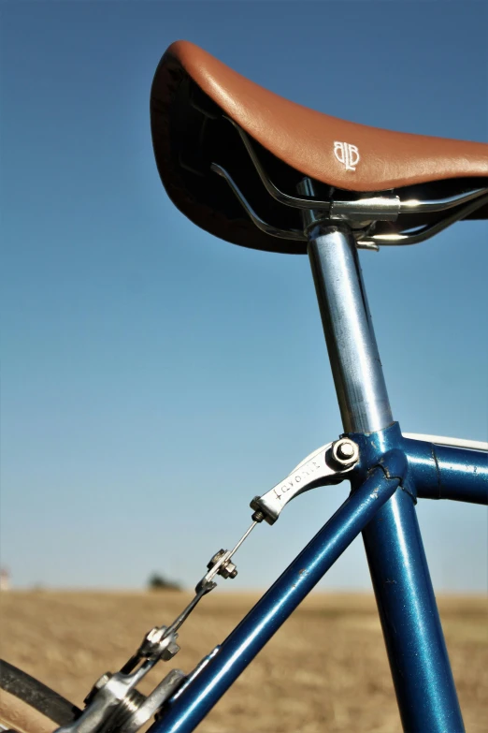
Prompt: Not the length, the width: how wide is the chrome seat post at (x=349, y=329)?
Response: About 2.6 centimeters.

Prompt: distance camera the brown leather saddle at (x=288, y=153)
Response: About 57.4 centimeters.

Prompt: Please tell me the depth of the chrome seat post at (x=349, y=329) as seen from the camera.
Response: About 58.9 centimeters.

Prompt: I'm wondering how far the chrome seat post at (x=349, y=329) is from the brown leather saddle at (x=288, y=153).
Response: About 10.0 centimeters.

